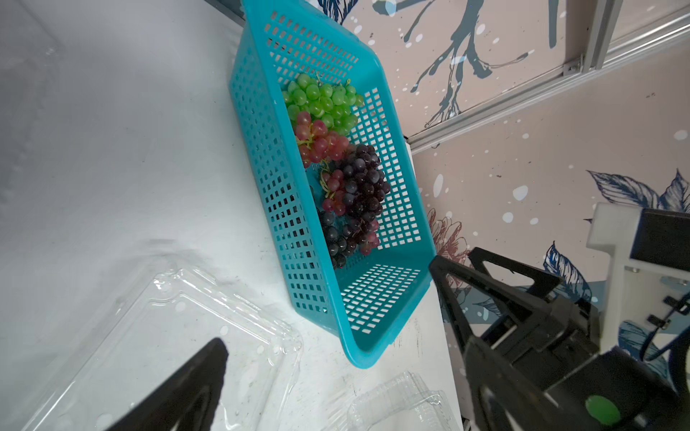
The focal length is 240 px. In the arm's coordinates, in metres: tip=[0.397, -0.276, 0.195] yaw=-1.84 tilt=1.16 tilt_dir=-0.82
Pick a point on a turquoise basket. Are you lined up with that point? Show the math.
Turquoise basket: pixel (360, 300)
Where the gripper would land if it went straight down: (176, 338)
Offset right in the picture: about 0.182 m
Offset up in the picture: about 0.039 m
Picture right, in the arm's axes = (cos(yaw), sin(yaw)) = (cos(-1.84), sin(-1.84)) = (-0.266, -0.964)
Picture up, in the arm's axes = (-sin(yaw), cos(yaw)) = (0.964, -0.266)
Move = offset right * picture right + offset up * picture up = 0.182 * (-0.266, -0.964) + 0.039 * (0.964, -0.266) = (-0.011, -0.186) m
Target = tip + move = (0.397, -0.276) + (-0.011, -0.186) = (0.386, -0.462) m
Length of the move = sqrt((-0.011)^2 + (-0.186)^2) = 0.186 m
Lined up (within 0.02 m)? 0.186 >= 0.02, so no
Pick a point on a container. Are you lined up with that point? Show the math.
Container: pixel (173, 310)
Where the gripper would land if it went straight down: (176, 338)
Offset right in the picture: about -0.008 m
Offset up in the picture: about 0.020 m
Picture right, in the arm's axes = (cos(yaw), sin(yaw)) = (cos(-1.84), sin(-1.84)) = (-0.266, -0.964)
Picture up, in the arm's axes = (-sin(yaw), cos(yaw)) = (0.964, -0.266)
Move = offset right * picture right + offset up * picture up = -0.008 * (-0.266, -0.964) + 0.020 * (0.964, -0.266) = (0.021, 0.002) m
Target = tip + move = (0.397, -0.276) + (0.021, 0.002) = (0.418, -0.274) m
Length of the move = sqrt(0.021^2 + 0.002^2) = 0.021 m
Lined up (within 0.02 m)? 0.021 >= 0.02, so no
